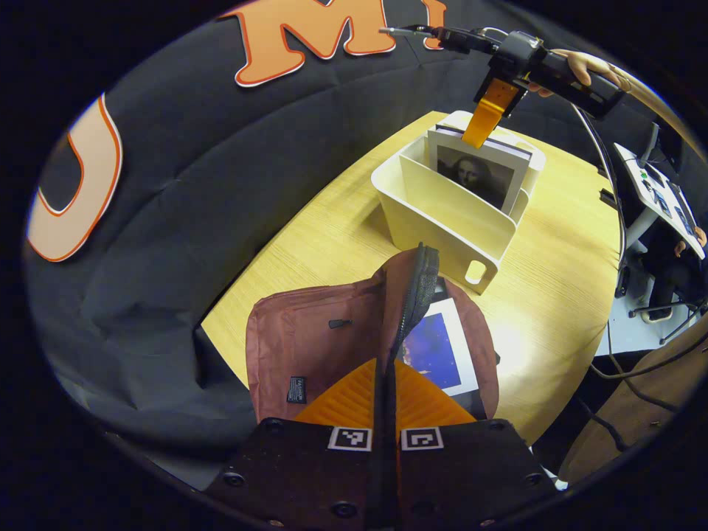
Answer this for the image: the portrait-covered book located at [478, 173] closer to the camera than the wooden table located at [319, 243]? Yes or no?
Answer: Yes
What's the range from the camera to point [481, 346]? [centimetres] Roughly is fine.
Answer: 30 centimetres, roughly.
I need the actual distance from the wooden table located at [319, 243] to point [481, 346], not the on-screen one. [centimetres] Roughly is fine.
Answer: Just about 42 centimetres.
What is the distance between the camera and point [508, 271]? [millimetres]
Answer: Close to 396 millimetres.
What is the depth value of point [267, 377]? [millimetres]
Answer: It's about 362 millimetres away.
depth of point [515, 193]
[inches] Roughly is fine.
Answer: 11 inches, roughly.
